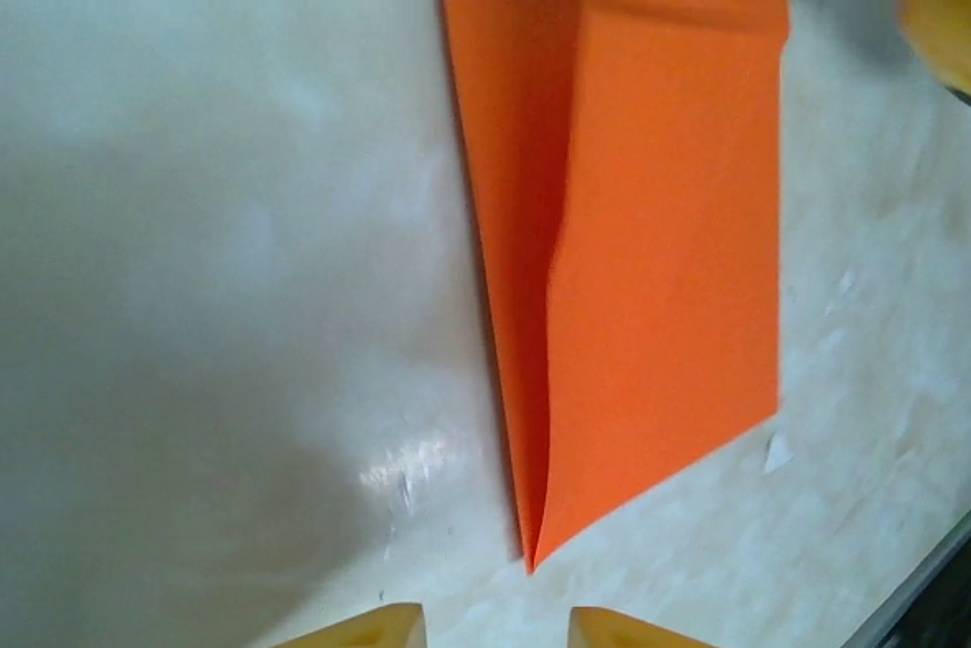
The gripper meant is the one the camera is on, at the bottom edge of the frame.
Compute the distance along the gripper's forward axis from the finger tips to the orange sheet at (x=622, y=116). ~65 millimeters
Which side of the fingers is the orange sheet at (x=622, y=116) on, and how far over? right: 23 millimeters
